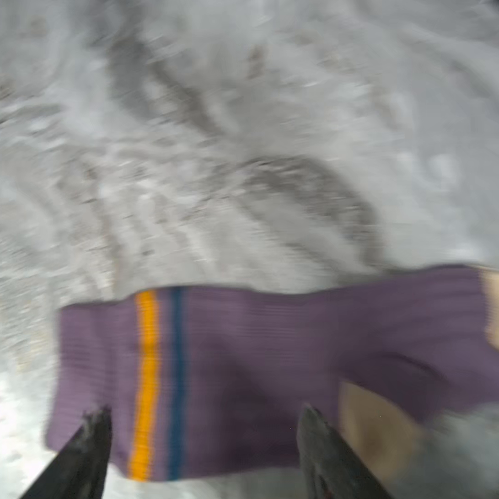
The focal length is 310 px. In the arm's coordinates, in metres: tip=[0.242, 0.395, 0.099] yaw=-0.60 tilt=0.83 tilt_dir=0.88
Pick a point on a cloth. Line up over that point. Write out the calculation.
Cloth: pixel (204, 363)
Spot straight below the gripper: (187, 403)
Offset right in the picture ≈ 0.010 m
Offset up in the picture ≈ 0.020 m
Picture right, in the arm's axes = (cos(yaw), sin(yaw)) = (cos(-0.60), sin(-0.60)) = (0.825, -0.565)
Picture up, in the arm's axes = (-sin(yaw), cos(yaw)) = (0.565, 0.825)
Move = offset right × picture right + offset up × picture up = 0.010 × (0.825, -0.565) + 0.020 × (0.565, 0.825) = (0.020, 0.011) m
Goal = tip + move = (0.242, 0.395) + (0.020, 0.011) = (0.262, 0.406) m
Distance to move = √(0.020² + 0.011²) = 0.023 m
Lined up to begin with (within 0.02 m)? 0.023 ≥ 0.02, so no
